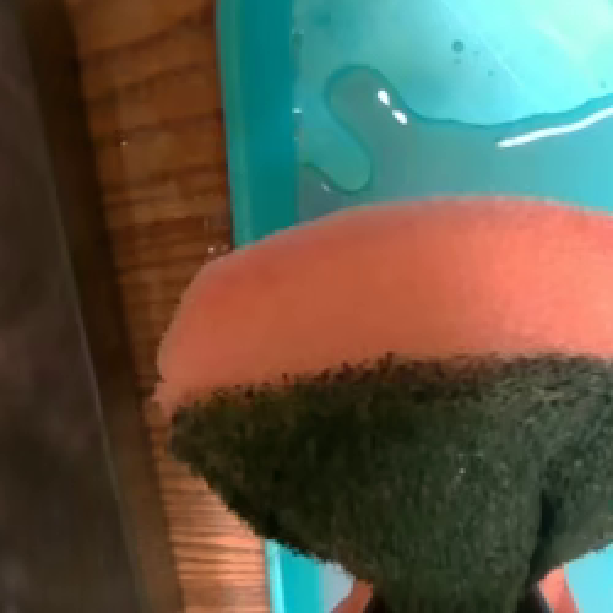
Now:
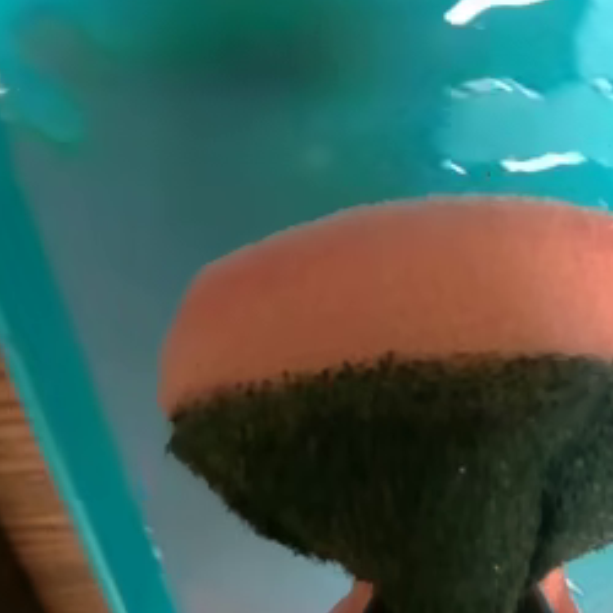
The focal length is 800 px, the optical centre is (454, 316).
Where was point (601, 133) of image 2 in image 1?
out of view
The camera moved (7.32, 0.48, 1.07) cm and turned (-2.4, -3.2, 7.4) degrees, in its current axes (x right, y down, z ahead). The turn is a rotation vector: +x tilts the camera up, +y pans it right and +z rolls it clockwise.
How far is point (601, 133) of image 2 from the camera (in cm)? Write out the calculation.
Same point in image 1: out of view, so can't triangulate
Depth by eye ≈ 19.6 cm
